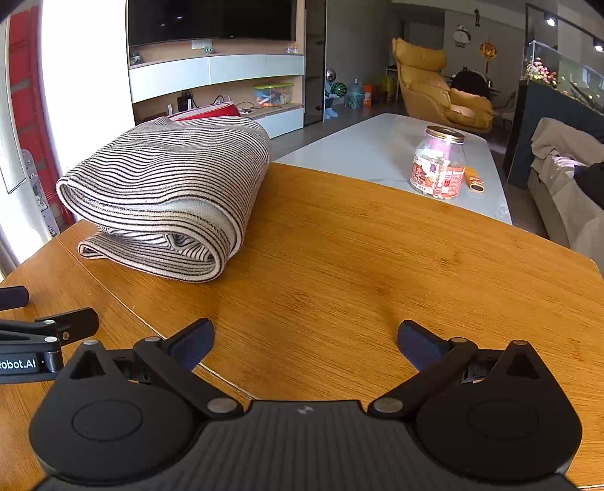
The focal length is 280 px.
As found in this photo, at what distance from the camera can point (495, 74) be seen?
3460mm

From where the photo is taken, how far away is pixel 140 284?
0.598 feet

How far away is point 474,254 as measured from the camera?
0.693ft

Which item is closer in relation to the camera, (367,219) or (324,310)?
(324,310)

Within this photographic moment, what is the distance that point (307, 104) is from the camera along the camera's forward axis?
247.5 cm

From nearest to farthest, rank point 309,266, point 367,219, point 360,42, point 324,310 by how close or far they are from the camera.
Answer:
point 324,310 → point 309,266 → point 367,219 → point 360,42

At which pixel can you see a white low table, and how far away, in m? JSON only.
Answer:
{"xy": [378, 151], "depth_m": 0.777}

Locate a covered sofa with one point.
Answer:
(559, 181)

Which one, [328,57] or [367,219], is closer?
[367,219]

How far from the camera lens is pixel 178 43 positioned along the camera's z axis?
1.26 m

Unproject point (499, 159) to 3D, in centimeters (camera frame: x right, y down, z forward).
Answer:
(190.1, -95.1, 216.0)

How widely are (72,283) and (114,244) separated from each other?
5.4cm

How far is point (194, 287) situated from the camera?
182mm

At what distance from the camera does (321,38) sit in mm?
2171

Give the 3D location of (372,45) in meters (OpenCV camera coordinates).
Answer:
(1.092, -3.436, 3.556)

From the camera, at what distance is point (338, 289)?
0.599 feet

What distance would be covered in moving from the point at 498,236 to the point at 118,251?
1.132 feet

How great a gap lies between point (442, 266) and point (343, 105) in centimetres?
394.0

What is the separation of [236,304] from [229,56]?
196.0cm

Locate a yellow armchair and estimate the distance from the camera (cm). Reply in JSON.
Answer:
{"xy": [434, 87], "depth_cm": 171.0}

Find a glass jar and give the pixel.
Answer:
[438,166]
